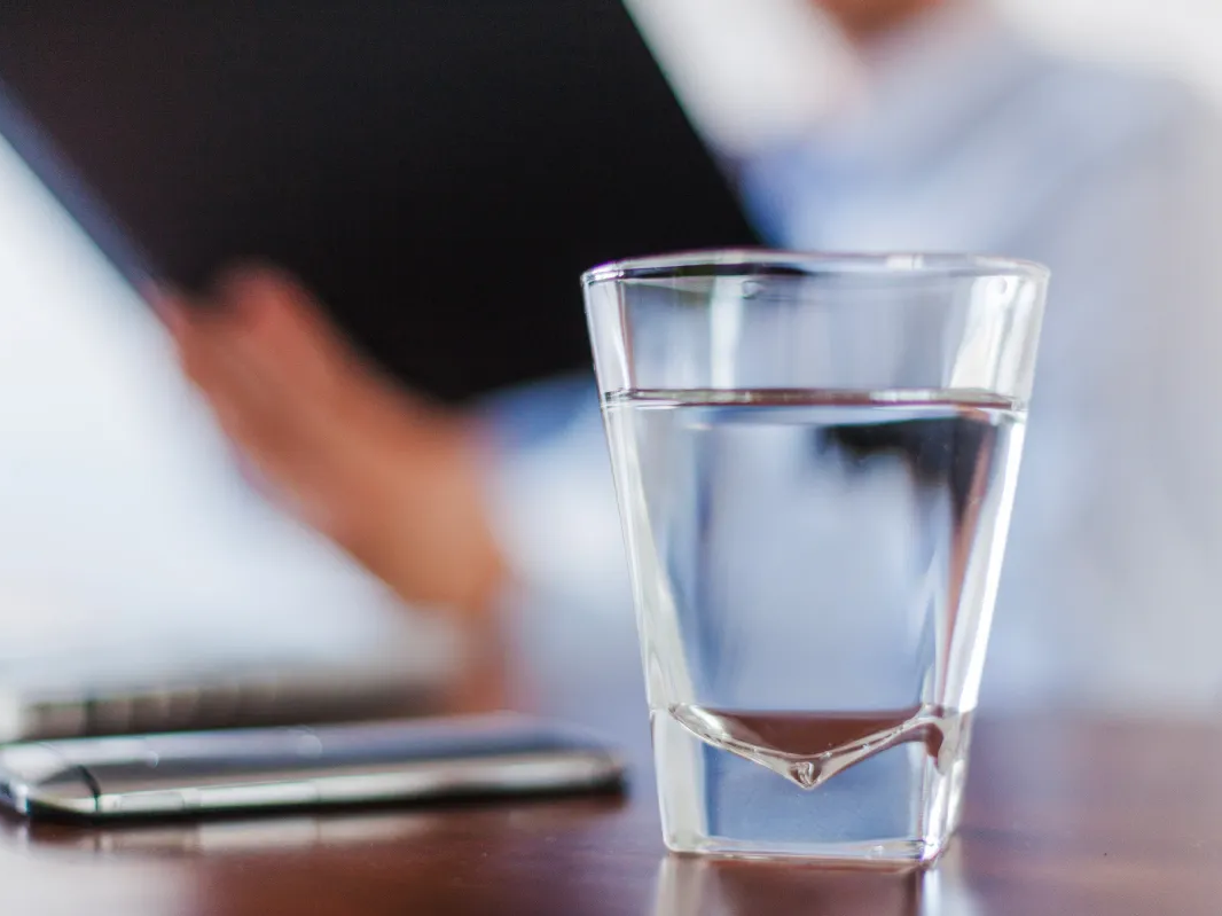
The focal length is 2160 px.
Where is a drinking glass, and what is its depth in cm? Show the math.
Location: (814, 531)
Edges: (809, 856), (817, 255)
Apparent span = √((817 - 809)² + (856 - 255)²) = 601 px
Physical span ≈ 9.6 cm
Depth = focal length × physical span / apparent span = 2160 × 9.6 / 601 = 34.5 cm
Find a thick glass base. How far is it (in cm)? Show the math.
Location: (821, 813)
Edges: (658, 797), (958, 801)
Apparent span = √((958 - 658)² + (801 - 797)²) = 300 px
Physical span ≈ 4.8 cm
Depth = focal length × physical span / apparent span = 2160 × 4.8 / 300 = 34.6 cm
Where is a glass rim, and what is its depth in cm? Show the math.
Location: (814, 264)
Edges: (582, 273), (1049, 268)
Apparent span = √((1049 - 582)² + (273 - 268)²) = 467 px
Physical span ≈ 7.4 cm
Depth = focal length × physical span / apparent span = 2160 × 7.4 / 467 = 34.2 cm
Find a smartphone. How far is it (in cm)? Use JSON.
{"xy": [292, 769], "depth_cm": 39.5}
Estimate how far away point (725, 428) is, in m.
0.345
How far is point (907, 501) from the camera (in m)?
0.345
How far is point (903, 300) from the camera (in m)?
0.340
